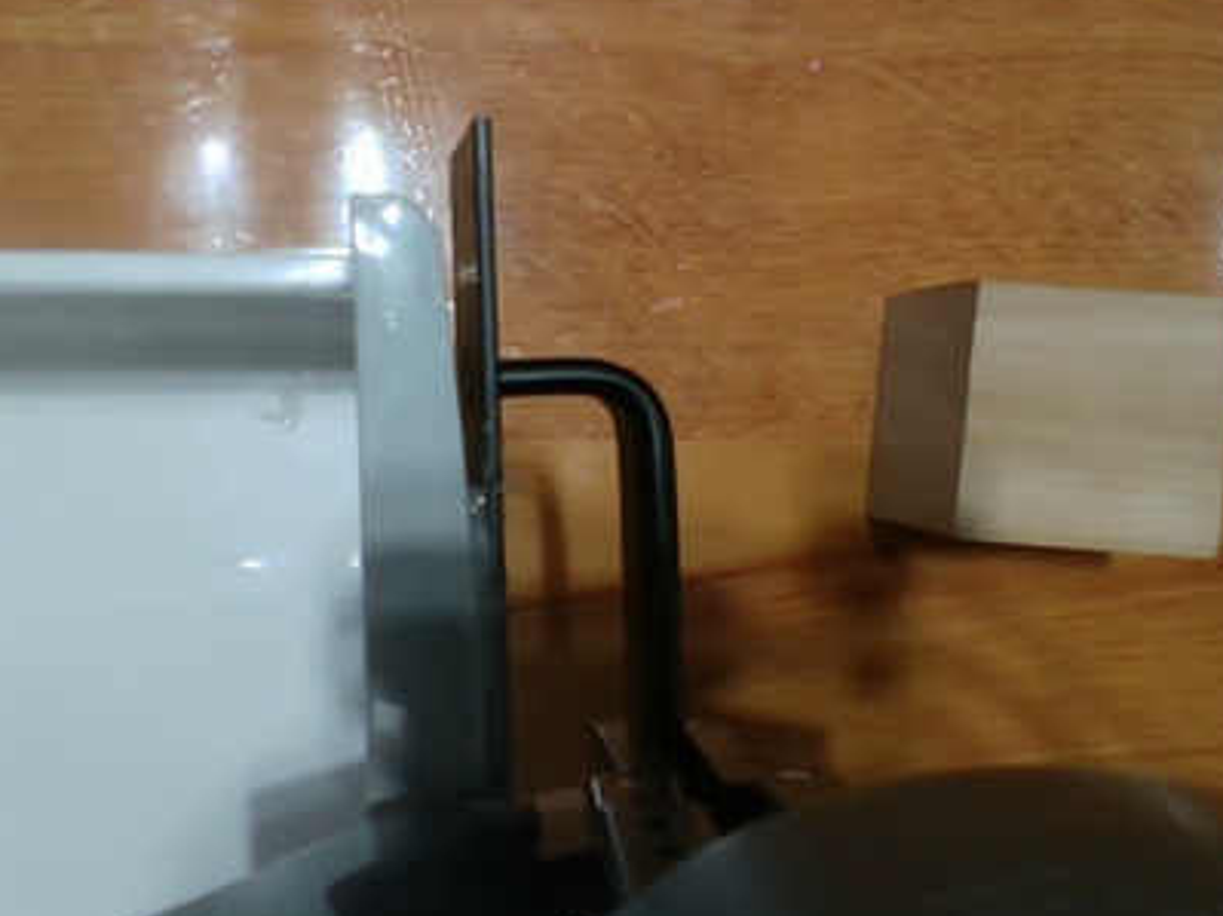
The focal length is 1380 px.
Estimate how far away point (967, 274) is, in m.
0.367
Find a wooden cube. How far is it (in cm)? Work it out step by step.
Pixel: (1052, 384)
Opposite edges: (1044, 543), (1063, 289)
Span in the image = sqrt((1063 - 1044)^2 + (543 - 289)^2) = 255 px
True span: about 5.7 cm
Depth = focal length * true span / span in the image = 1380 * 5.7 / 255 = 30.8 cm
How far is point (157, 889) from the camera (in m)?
0.262
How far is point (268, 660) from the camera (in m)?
0.262
